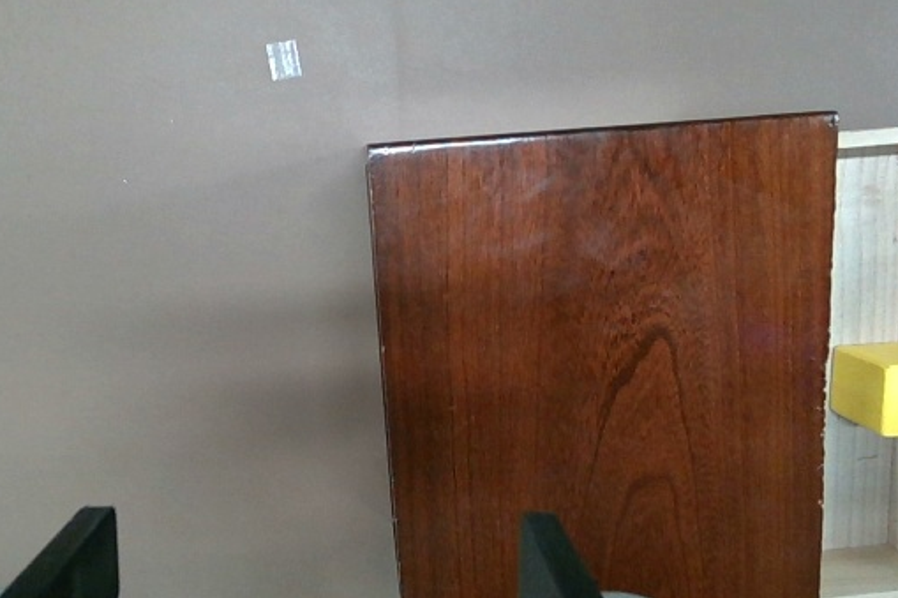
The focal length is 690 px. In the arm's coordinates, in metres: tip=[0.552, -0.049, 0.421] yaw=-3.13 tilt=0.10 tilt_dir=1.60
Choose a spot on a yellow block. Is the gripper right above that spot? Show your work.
Yellow block: at (877, 376)
Spot straight below the gripper: (350, 246)
Error right in the picture ≈ 0.347 m
Error up in the picture ≈ -0.070 m
Picture right, in the arm's axes = (cos(yaw), sin(yaw)) = (cos(-3.13), sin(-3.13)) = (-1.000, -0.012)
Picture up, in the arm's axes = (-sin(yaw), cos(yaw)) = (0.012, -1.000)
Move = error right × picture right + error up × picture up = 0.347 × (-1.000, -0.012) + (-0.070) × (0.012, -1.000) = (-0.348, 0.066) m
Target = tip + move = (0.552, -0.049) + (-0.348, 0.066) = (0.204, 0.017) m
Distance to move = √((-0.348)² + 0.066²) = 0.354 m
Lined up (within 0.02 m)? 0.354 ≥ 0.02, so no
